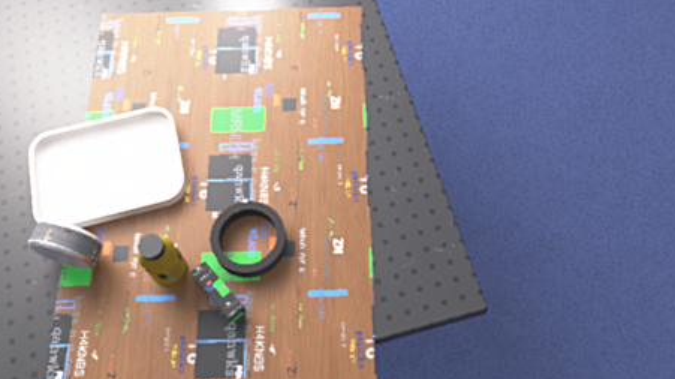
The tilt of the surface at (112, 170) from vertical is 90°.
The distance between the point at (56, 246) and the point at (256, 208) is 25.0 cm.
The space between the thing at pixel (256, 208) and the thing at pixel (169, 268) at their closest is 3.7 cm.
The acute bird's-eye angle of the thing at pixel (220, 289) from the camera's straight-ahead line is 37°.
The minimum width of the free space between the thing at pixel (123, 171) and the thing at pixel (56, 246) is 0.9 cm.
